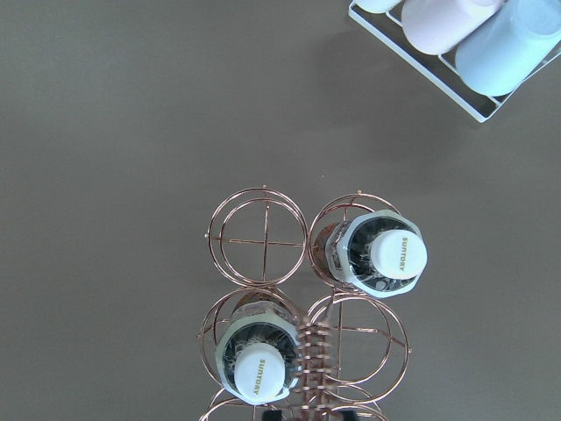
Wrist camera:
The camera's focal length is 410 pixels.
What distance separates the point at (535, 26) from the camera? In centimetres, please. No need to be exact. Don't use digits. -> Thirty-seven centimetres.
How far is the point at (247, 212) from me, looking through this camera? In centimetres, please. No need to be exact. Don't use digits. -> Fifty-two centimetres.
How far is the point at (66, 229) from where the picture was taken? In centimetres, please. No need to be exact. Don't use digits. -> Fifty-three centimetres.
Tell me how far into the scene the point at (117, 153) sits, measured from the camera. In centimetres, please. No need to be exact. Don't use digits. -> Fifty-four centimetres.
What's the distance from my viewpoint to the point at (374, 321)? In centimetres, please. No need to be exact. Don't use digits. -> Fifty-one centimetres.
